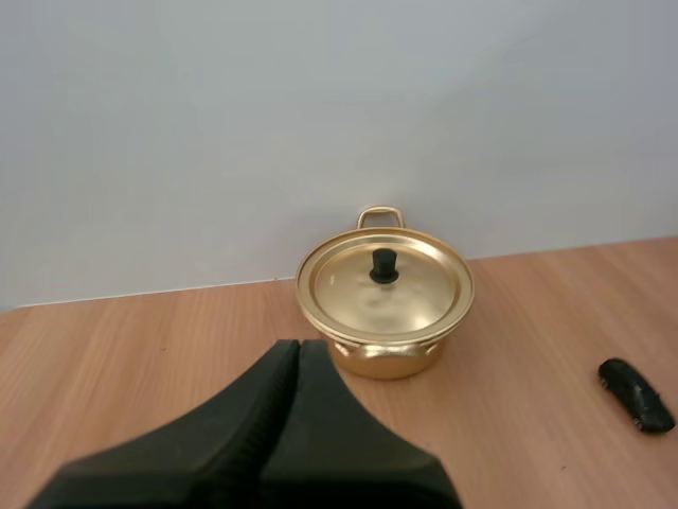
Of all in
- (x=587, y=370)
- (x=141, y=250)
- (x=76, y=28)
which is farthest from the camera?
(x=141, y=250)

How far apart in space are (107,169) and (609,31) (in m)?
0.50

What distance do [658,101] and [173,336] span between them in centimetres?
58.2

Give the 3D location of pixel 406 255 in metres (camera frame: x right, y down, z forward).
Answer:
(0.062, 0.002, 0.430)

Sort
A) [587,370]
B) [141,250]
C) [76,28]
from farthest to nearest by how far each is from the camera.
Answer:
[141,250] → [587,370] → [76,28]

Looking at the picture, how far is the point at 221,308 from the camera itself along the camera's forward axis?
47.6 cm

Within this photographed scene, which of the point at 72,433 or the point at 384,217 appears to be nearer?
the point at 72,433

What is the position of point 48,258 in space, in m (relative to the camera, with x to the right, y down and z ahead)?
(-0.331, 0.005, 0.453)

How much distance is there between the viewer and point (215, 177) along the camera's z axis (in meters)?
0.42

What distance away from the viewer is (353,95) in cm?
39.3

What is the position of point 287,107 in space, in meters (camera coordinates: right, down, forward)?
(-0.056, -0.139, 0.391)

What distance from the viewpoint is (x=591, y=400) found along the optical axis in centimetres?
36.9

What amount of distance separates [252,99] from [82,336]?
313mm

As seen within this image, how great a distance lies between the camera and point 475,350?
418 millimetres

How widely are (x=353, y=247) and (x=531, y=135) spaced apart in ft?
0.75

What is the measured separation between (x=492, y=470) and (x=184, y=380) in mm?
284

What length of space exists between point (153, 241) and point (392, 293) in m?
0.28

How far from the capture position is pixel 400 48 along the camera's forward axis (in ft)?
1.22

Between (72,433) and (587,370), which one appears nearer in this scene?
(72,433)

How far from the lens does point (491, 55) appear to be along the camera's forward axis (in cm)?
38.8

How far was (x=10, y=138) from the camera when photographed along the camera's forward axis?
373mm

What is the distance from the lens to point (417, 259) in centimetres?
42.5
